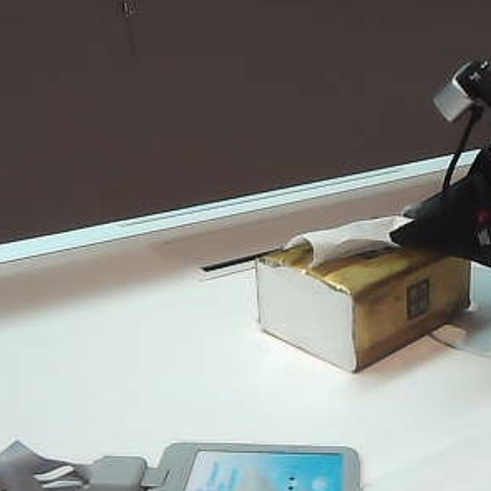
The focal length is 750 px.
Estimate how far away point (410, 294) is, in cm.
53.3
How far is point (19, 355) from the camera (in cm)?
54.3
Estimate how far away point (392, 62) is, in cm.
87.9
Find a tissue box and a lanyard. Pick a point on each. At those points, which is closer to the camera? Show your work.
Tissue box: pixel (354, 309), depth ~ 49.0 cm
Lanyard: pixel (25, 475), depth ~ 37.5 cm
Comparison: 37.5 < 49.0
Answer: lanyard
